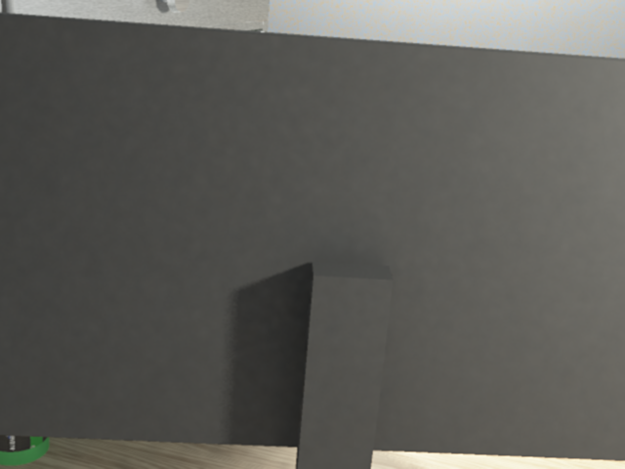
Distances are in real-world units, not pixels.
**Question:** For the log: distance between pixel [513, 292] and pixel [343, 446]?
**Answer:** 168 mm

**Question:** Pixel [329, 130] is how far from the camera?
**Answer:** 609 mm

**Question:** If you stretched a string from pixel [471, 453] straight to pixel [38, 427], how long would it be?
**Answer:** 332 mm

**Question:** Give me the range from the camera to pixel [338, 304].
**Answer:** 626 mm

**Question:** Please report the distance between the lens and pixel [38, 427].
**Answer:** 683 mm

